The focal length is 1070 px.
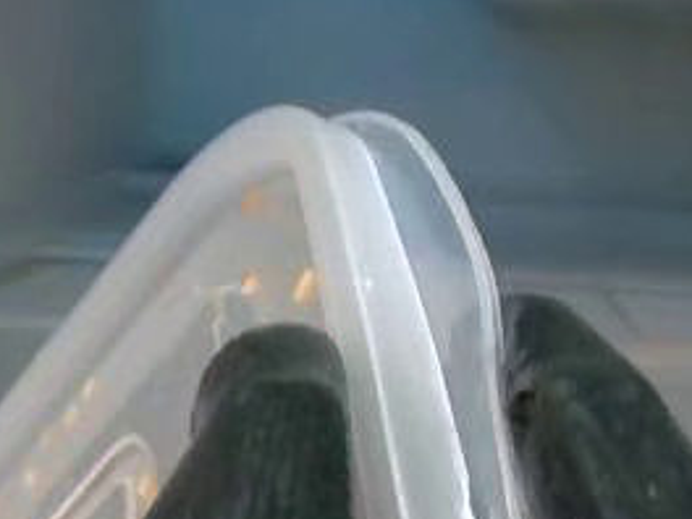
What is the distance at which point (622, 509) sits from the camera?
0.210 feet

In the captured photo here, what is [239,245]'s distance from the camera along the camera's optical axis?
131 millimetres

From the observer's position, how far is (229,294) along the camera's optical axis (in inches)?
5.19

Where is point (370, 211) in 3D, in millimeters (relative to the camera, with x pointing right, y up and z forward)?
(2, 5, 102)

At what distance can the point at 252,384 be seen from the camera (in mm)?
74

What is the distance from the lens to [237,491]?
0.065 meters

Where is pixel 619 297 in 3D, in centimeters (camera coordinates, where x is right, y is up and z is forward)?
(9.3, -1.3, 36.1)

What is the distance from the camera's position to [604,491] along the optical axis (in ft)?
0.214

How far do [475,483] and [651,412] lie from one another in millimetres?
13

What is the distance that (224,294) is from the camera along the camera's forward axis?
0.133 metres

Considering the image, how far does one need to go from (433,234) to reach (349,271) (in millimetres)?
10

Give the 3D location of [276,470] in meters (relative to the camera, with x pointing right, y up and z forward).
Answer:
(-0.004, -0.013, 0.066)

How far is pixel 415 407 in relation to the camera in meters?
0.080

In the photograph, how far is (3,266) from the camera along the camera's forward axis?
0.357m

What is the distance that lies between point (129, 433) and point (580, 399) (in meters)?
0.087
